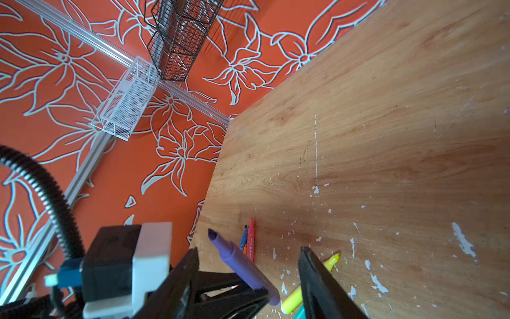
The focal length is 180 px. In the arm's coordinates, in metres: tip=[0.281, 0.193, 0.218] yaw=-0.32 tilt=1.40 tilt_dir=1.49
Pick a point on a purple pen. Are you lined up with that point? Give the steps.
Purple pen: pixel (232, 256)
Where the gripper would land if lowered vertically: (411, 299)
Gap right in the picture: about -0.049 m
Gap up in the picture: about 0.017 m
Picture right, in the arm's axes = (cos(yaw), sin(yaw)) = (cos(-0.32), sin(-0.32)) = (0.949, -0.315)
Picture up, in the arm's axes = (-sin(yaw), cos(yaw)) = (0.315, 0.949)
Move = gap right * picture right + gap up * picture up = -0.049 * (0.949, -0.315) + 0.017 * (0.315, 0.949) = (-0.041, 0.032) m
New position = tip + move = (0.281, 0.193) + (-0.041, 0.032) = (0.240, 0.225) m
Distance to move = sqrt((-0.041)^2 + 0.032^2) = 0.052 m
Lined up (within 0.02 m)? 0.052 >= 0.02, so no
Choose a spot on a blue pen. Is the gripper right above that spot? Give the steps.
Blue pen: pixel (245, 233)
Where the gripper would land if lowered vertically: (411, 299)
Gap right in the picture: about -0.265 m
Gap up in the picture: about 0.154 m
Picture right, in the arm's axes = (cos(yaw), sin(yaw)) = (cos(-0.32), sin(-0.32)) = (0.949, -0.315)
Picture up, in the arm's axes = (-sin(yaw), cos(yaw)) = (0.315, 0.949)
Move = gap right * picture right + gap up * picture up = -0.265 * (0.949, -0.315) + 0.154 * (0.315, 0.949) = (-0.203, 0.230) m
New position = tip + move = (0.281, 0.193) + (-0.203, 0.230) = (0.078, 0.423) m
Distance to move = sqrt((-0.203)^2 + 0.230^2) = 0.307 m
Lined up (within 0.02 m)? 0.307 >= 0.02, so no
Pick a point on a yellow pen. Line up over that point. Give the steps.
Yellow pen: pixel (294, 299)
Where the gripper would land if lowered vertically: (411, 299)
Gap right in the picture: about -0.142 m
Gap up in the picture: about 0.017 m
Picture right, in the arm's axes = (cos(yaw), sin(yaw)) = (cos(-0.32), sin(-0.32)) = (0.949, -0.315)
Picture up, in the arm's axes = (-sin(yaw), cos(yaw)) = (0.315, 0.949)
Move = gap right * picture right + gap up * picture up = -0.142 * (0.949, -0.315) + 0.017 * (0.315, 0.949) = (-0.129, 0.061) m
New position = tip + move = (0.281, 0.193) + (-0.129, 0.061) = (0.152, 0.254) m
Distance to move = sqrt((-0.129)^2 + 0.061^2) = 0.143 m
Lined up before the move (within 0.02 m)? 0.143 >= 0.02, so no
